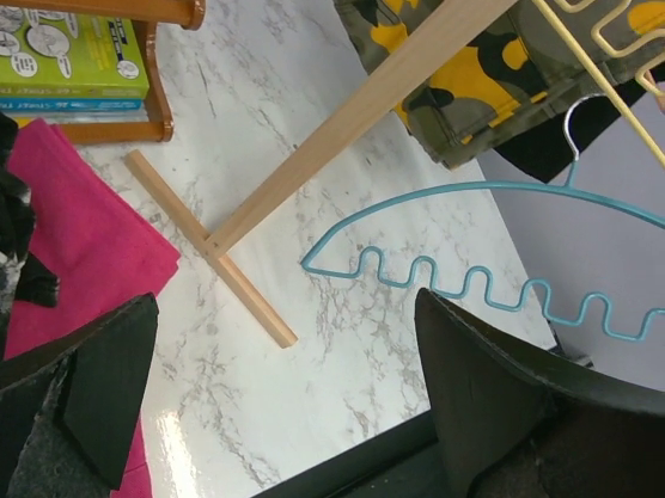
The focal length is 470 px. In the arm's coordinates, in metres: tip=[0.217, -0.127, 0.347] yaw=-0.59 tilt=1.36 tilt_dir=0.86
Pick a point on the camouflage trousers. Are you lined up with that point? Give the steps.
Camouflage trousers: at (514, 79)
Spot straight below the gripper: (102, 408)
Error right in the picture ≈ 0.285 m
Error up in the picture ≈ 0.288 m
Picture right, in the arm's axes = (cos(yaw), sin(yaw)) = (cos(-0.59), sin(-0.59)) = (0.831, -0.556)
Picture up, in the arm's axes = (-sin(yaw), cos(yaw)) = (0.556, 0.831)
Move = error right * picture right + error up * picture up = 0.285 * (0.831, -0.556) + 0.288 * (0.556, 0.831) = (0.397, 0.081) m
Goal = tip + move = (0.217, -0.127) + (0.397, 0.081) = (0.614, -0.046) m
Distance to move = sqrt(0.397^2 + 0.081^2) = 0.405 m
Lined up (within 0.02 m)? 0.405 >= 0.02, so no
